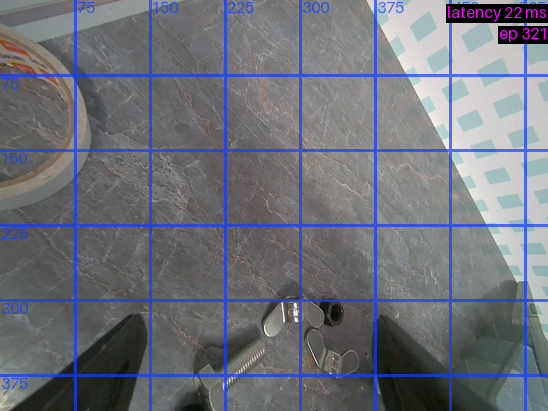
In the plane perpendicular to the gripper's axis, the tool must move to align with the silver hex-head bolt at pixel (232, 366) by 1 inch left and 3 inches down.
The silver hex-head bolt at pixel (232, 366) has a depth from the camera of 6 inches.
